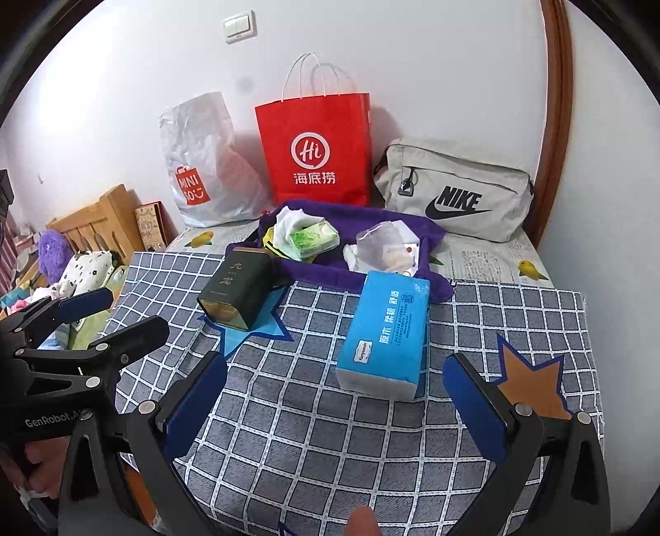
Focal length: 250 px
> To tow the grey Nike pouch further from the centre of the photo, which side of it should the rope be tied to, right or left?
Right
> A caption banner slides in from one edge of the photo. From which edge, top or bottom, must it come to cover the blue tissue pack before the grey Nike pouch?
Bottom
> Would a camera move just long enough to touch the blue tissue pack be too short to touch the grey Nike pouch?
Yes
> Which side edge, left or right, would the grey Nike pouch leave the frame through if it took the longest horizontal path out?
Left
